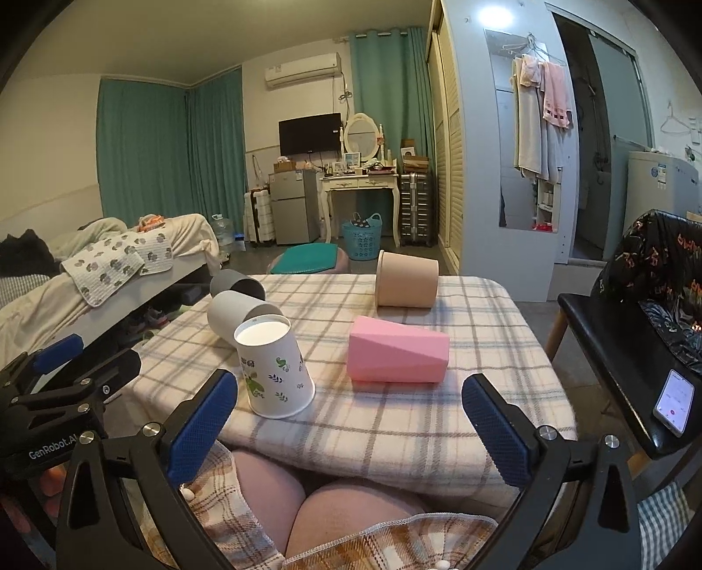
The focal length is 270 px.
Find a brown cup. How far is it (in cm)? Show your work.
Position in the image: (406, 279)
Edge pixels: (376, 277), (438, 283)
Apparent size = √((438 - 376)² + (283 - 277)²) = 62 px
Real size ≈ 8.9 cm
Depth = focal length × real size / apparent size = 270 × 8.9 / 62 = 38.8 cm
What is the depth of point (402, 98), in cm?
228.0
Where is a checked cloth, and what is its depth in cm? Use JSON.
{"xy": [406, 436], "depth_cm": 20.6}
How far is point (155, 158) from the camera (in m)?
2.375
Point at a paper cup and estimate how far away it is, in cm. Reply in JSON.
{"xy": [276, 376], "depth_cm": 22.1}
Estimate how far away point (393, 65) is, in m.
2.110
